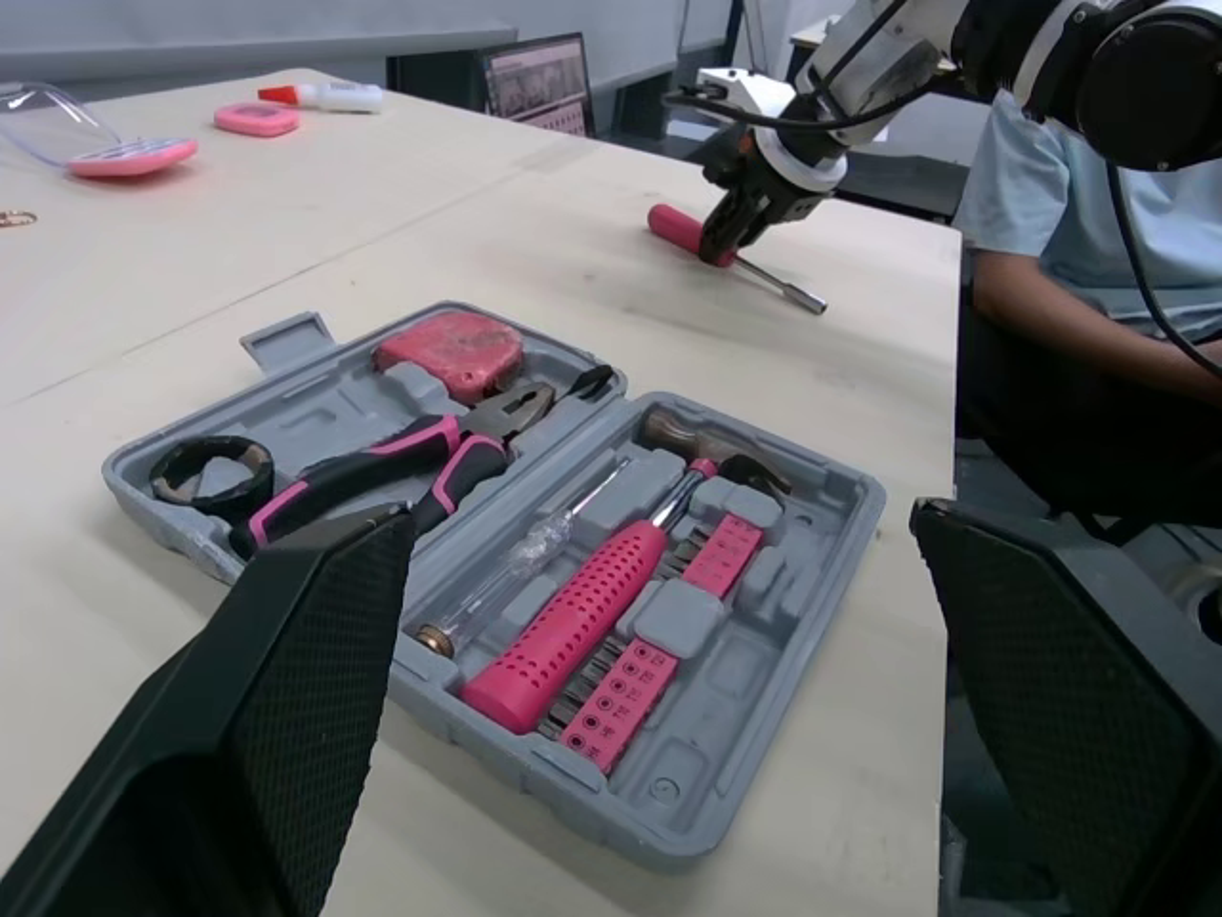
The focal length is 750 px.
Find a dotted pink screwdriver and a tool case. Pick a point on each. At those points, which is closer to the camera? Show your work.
Dotted pink screwdriver: pixel (673, 224), depth ≈ 59.0 cm
Tool case: pixel (325, 402), depth ≈ 32.5 cm
Depths: 32.5 < 59.0
Closer to the camera: tool case
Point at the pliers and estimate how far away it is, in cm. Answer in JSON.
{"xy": [464, 444], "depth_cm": 30.3}
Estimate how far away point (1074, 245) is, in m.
0.894
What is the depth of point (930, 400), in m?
0.436
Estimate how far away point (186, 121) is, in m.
0.695
